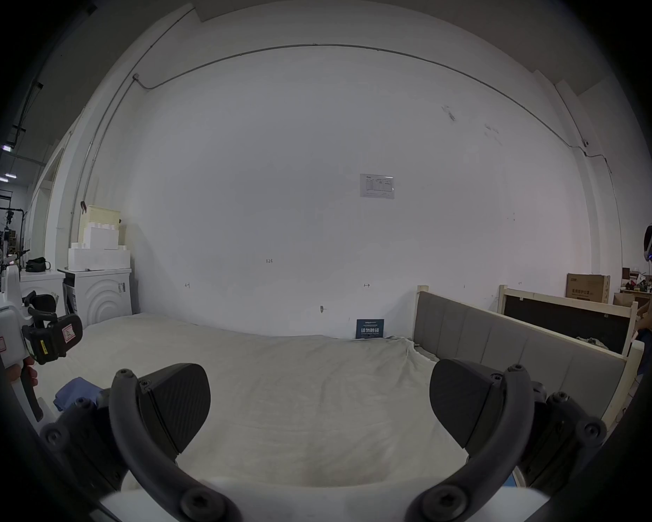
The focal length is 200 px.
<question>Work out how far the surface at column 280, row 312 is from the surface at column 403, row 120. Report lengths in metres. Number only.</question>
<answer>1.66</answer>
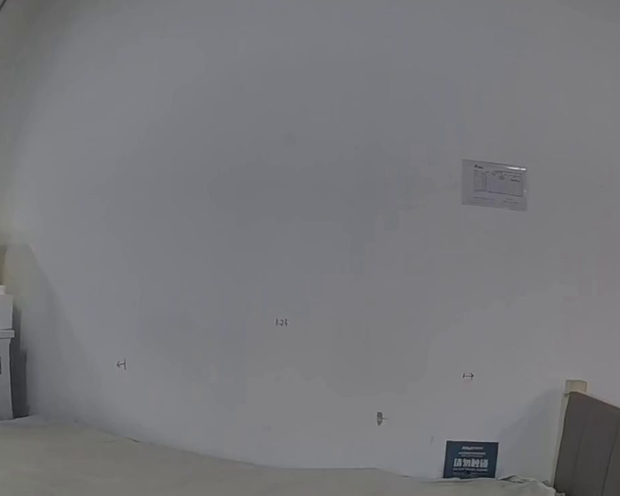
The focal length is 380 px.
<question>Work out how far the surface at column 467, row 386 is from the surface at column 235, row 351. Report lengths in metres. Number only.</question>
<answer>0.77</answer>
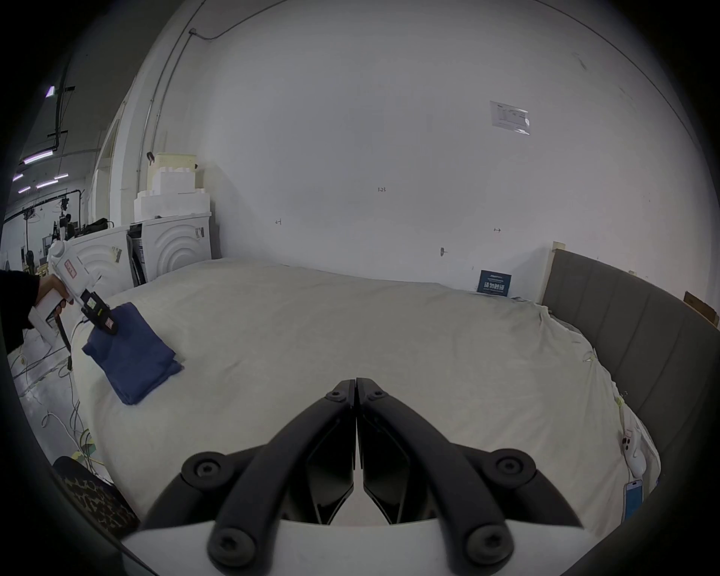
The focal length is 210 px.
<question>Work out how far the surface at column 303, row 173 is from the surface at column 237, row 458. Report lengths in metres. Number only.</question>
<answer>1.32</answer>
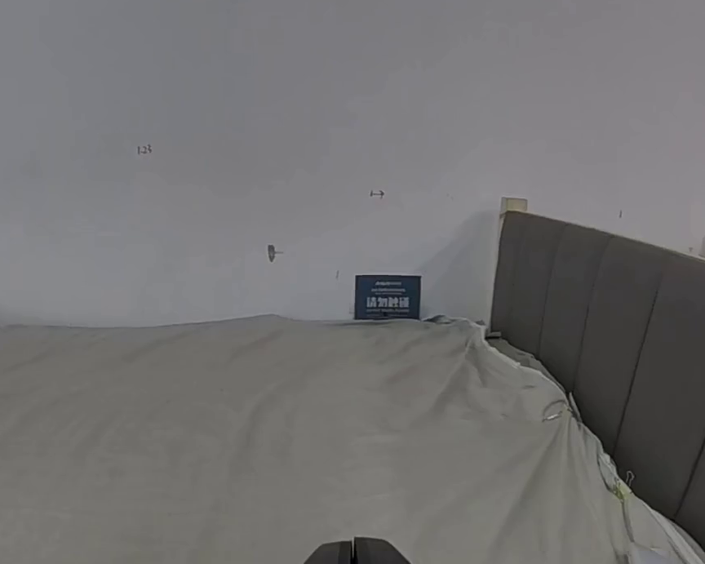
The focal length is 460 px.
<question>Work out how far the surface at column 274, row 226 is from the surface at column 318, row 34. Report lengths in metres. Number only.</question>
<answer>0.52</answer>
